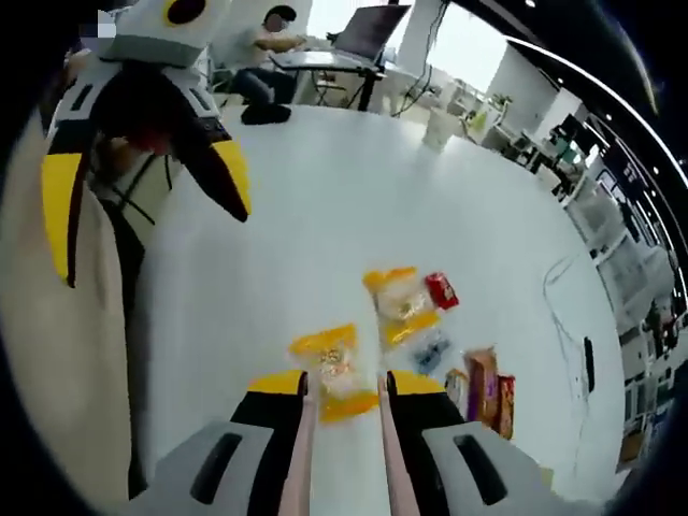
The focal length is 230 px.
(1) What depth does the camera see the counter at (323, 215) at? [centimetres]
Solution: Roughly 25.1 cm.
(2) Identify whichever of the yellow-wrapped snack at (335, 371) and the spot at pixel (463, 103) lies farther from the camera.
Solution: The spot at pixel (463, 103).
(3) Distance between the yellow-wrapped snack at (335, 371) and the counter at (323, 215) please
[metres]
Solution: Roughly 0.166 m.
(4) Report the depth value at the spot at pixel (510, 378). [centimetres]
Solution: Roughly 17.9 cm.
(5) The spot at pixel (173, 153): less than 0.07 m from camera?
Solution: No.
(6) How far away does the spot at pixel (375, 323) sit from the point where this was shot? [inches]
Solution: Roughly 7.8 in.
